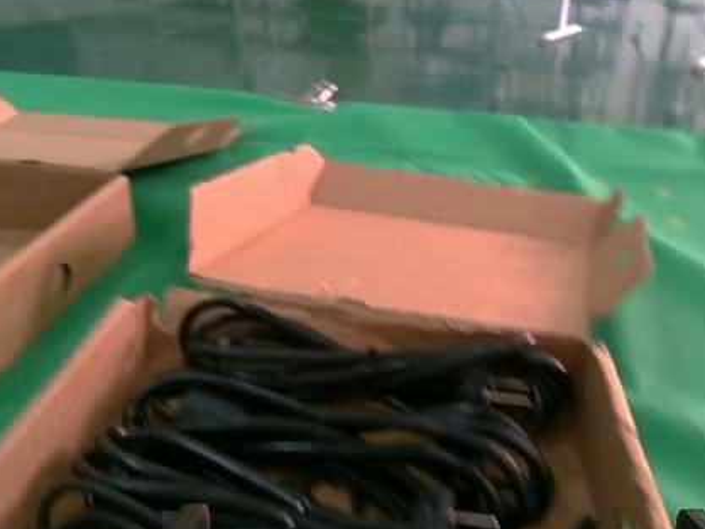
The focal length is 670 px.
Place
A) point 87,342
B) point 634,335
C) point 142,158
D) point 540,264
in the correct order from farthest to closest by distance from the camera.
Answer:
point 142,158
point 540,264
point 634,335
point 87,342

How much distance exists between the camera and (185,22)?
3.613 meters

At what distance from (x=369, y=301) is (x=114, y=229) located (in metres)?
0.199

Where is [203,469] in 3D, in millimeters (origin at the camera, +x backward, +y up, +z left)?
(-299, -90, 64)

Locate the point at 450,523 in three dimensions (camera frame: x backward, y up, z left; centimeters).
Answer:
(-25.9, -10.2, -3.9)

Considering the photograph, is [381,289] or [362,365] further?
[381,289]

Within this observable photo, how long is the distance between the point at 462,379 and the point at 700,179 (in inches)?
15.34

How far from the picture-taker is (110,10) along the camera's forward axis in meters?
3.780

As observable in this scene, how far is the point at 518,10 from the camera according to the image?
3.865 m

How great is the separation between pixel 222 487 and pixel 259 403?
0.052 meters

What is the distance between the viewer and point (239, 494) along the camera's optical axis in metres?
0.283

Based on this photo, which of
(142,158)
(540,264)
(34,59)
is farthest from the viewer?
(34,59)

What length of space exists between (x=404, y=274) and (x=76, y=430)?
0.227m

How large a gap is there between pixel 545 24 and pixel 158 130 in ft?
11.238

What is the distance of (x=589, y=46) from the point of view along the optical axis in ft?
11.003

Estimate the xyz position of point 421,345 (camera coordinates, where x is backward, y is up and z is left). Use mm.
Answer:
(-359, -44, -38)

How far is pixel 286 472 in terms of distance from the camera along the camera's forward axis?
1.036 ft

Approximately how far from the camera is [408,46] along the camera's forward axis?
11.059ft

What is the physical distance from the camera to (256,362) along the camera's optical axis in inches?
13.80

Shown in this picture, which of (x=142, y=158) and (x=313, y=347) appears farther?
(x=142, y=158)

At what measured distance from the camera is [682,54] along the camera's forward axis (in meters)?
3.214

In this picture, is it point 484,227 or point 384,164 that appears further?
point 384,164

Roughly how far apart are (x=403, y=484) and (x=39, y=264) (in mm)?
263
